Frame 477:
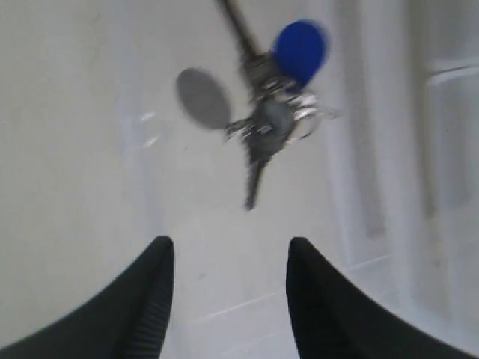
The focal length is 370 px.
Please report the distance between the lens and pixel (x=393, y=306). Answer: I'd estimate 34.6 cm.
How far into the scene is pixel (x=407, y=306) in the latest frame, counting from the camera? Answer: Maybe 35.0 cm.
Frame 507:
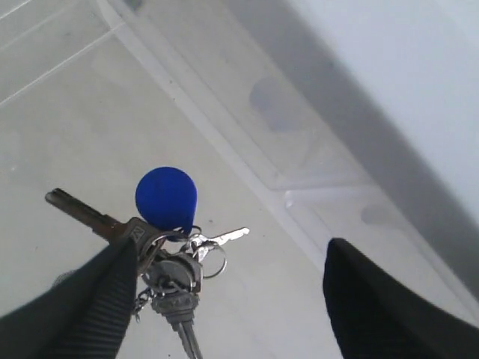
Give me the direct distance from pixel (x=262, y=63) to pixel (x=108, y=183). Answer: Looks like 14.6 cm.
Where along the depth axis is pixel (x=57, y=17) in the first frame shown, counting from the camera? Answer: Roughly 25.3 cm.
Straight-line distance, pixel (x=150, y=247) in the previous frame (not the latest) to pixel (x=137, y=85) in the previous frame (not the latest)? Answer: About 18.9 cm.
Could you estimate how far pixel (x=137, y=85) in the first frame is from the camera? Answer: 27.0 cm from the camera.
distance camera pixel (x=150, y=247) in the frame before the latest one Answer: Around 10.6 cm.
